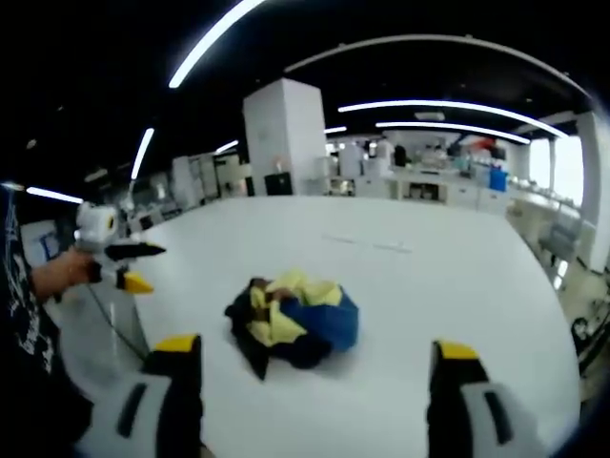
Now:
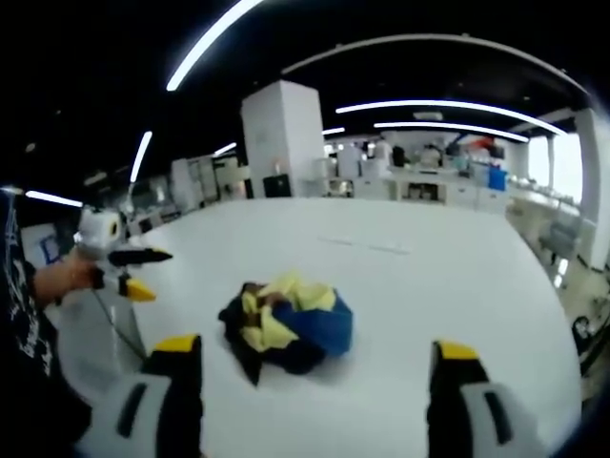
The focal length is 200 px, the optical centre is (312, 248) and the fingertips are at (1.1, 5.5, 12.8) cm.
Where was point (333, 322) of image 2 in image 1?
[339, 318]
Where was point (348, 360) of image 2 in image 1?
[353, 355]
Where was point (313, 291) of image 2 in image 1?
[319, 287]
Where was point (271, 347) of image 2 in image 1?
[279, 342]
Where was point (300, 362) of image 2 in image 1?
[307, 356]
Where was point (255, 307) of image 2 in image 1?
[264, 302]
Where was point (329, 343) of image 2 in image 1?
[335, 338]
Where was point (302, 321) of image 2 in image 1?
[310, 316]
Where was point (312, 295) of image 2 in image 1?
[318, 291]
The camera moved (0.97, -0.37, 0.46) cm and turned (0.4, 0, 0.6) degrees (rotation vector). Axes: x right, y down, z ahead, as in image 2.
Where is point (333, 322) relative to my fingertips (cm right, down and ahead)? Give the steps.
Match in image 1: (339, 318)
Lens distortion: small
With the camera's turn undone = (339, 318) rotated by (-0.4, 0, -0.6) degrees = (340, 319)
Parallax in x = 340 - 333 = 7 px, too small to triangulate
Estimated depth ~ 23.2 cm
Right of the camera ~ 2.5 cm
Down from the camera ~ 9.2 cm
Offset = (right, down, depth) - fingertips = (2.5, 9.2, 23.2) - (1.1, 5.5, 12.8) = (1.4, 3.7, 10.4) cm
Would the fingertips close on that exact spot? no
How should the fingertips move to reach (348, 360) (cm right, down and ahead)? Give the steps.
Match in image 1: (353, 355)
Lens distortion: too large to triangulate
Estimated depth ~ 23.5 cm
Right of the camera ~ 4.8 cm
Down from the camera ~ 15.0 cm
Offset = (right, down, depth) - fingertips = (4.8, 15.0, 23.5) - (1.1, 5.5, 12.8) = (3.7, 9.5, 10.7) cm
Would the fingertips close on that exact spot? no
